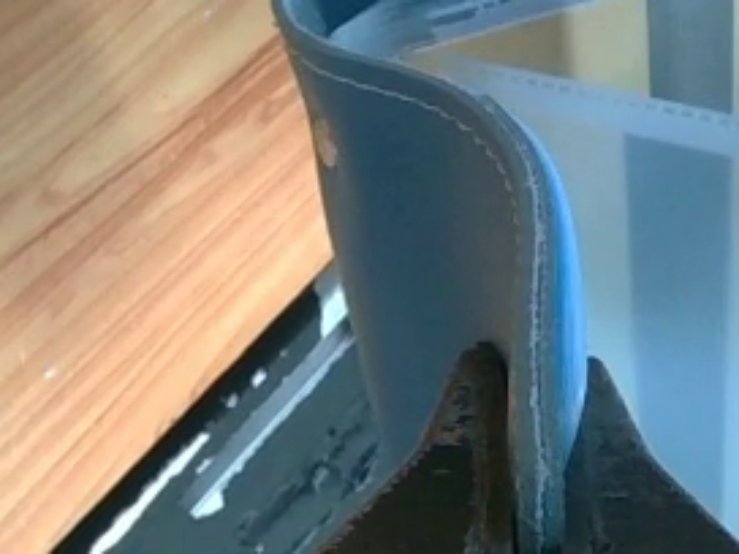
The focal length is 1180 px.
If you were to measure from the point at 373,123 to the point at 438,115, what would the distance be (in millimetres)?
11

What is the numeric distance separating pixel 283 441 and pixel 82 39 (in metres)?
0.136

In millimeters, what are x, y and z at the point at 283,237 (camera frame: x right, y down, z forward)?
(-21, -10, 309)

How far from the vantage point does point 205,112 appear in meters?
0.274

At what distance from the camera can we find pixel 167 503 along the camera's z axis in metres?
0.307

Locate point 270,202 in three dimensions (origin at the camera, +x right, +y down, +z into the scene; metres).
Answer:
(-0.024, -0.019, 0.300)

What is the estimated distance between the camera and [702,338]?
135mm

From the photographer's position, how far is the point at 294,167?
30.3 centimetres

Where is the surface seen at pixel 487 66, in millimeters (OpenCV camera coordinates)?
(14, -25, 141)

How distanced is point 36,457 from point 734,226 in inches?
7.23

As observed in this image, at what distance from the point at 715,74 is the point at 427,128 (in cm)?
5.2

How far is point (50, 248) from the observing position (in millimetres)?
253

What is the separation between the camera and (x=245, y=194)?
0.958 ft

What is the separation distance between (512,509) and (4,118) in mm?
168

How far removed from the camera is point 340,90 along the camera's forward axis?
13.6cm

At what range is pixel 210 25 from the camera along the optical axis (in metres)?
0.266

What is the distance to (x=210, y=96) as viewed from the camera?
0.273 meters

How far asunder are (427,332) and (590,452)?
1.60 inches
